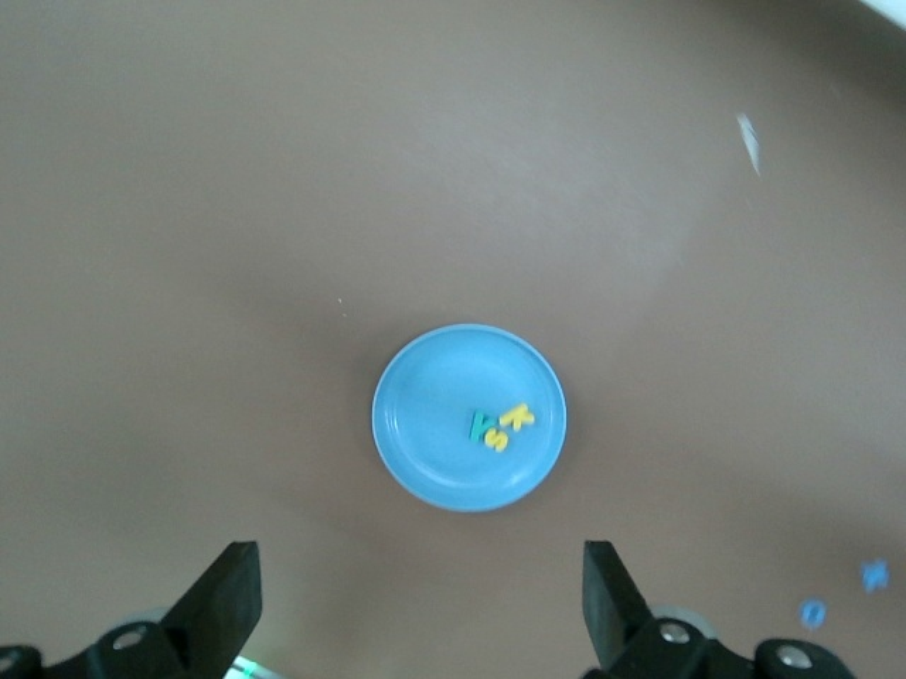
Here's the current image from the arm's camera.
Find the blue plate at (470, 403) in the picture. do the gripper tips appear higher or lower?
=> In the picture, the gripper tips appear lower than the blue plate at (470, 403).
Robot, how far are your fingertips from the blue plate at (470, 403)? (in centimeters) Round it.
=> I'd put it at 42 cm.
